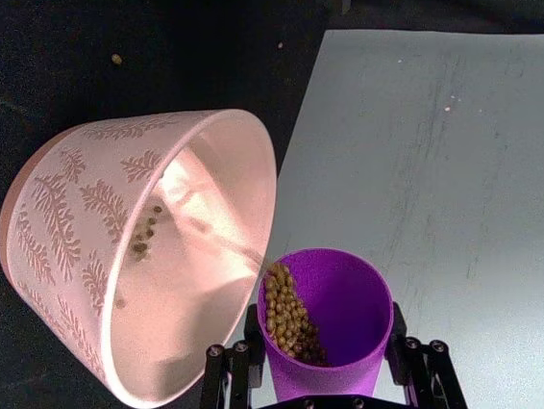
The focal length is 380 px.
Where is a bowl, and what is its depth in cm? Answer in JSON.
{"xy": [69, 204], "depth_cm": 13.3}
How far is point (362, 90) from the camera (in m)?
0.785
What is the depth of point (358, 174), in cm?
74.0
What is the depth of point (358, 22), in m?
0.721
